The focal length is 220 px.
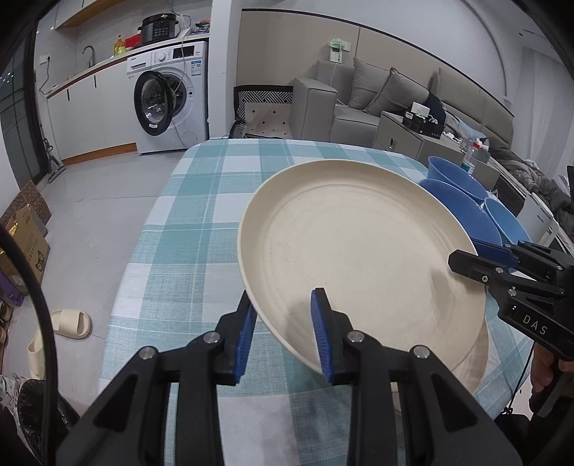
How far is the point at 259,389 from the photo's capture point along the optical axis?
158 mm

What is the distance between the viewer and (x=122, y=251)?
2.539ft

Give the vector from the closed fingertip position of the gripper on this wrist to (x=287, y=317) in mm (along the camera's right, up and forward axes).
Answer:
(2, -11, -8)

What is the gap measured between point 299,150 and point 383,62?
193.2 centimetres

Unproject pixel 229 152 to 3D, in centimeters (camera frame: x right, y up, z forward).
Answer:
(-12.7, 19.6, 46.7)

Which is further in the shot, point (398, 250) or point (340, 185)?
point (340, 185)

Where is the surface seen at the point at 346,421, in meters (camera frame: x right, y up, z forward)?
(0.054, -0.162, 0.139)

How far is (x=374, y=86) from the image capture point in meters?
1.359

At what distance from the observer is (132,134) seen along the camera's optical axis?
1.355 meters

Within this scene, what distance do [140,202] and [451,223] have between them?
4.267 ft

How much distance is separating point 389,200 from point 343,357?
6.74 inches

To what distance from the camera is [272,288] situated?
132 millimetres

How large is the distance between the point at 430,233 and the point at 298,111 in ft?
4.972

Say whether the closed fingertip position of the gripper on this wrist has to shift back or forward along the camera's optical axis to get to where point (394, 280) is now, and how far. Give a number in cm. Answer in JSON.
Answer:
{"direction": "forward", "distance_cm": 2.2}

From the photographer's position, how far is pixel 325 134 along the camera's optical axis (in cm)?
128.7

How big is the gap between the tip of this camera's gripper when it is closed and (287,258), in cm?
2.7

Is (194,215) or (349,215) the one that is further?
(194,215)

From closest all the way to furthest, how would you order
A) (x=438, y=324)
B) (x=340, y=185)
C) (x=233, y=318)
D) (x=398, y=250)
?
(x=233, y=318) < (x=438, y=324) < (x=398, y=250) < (x=340, y=185)

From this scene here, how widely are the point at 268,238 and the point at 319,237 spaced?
0.039 meters

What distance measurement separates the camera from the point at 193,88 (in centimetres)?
114.0

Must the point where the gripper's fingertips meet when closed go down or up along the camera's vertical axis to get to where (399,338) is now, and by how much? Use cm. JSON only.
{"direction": "down", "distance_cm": 3.3}

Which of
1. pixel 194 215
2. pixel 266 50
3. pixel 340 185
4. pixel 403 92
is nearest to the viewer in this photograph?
pixel 340 185

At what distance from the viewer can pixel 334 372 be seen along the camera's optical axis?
6.3cm

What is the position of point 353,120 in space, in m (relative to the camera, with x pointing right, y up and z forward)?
(0.436, 0.748, 1.213)

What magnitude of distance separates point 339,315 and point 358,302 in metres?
0.052

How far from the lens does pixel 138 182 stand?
1149mm

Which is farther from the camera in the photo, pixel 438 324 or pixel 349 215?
pixel 349 215
